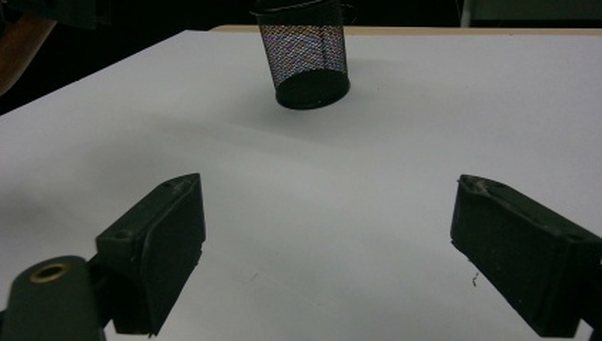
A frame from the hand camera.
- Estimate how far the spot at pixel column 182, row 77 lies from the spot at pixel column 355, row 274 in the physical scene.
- ~15.7 inches
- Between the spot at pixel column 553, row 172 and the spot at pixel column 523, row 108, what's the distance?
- ~3.1 inches
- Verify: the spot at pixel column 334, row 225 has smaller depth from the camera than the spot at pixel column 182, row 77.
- Yes
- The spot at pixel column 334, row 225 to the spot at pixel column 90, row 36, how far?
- ~55.8 inches
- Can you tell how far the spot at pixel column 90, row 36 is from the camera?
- ~47.0 inches
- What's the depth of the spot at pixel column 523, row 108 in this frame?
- ~10.0 inches
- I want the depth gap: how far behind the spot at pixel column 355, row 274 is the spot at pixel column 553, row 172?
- ~1.1 inches
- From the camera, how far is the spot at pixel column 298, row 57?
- ~11.1 inches
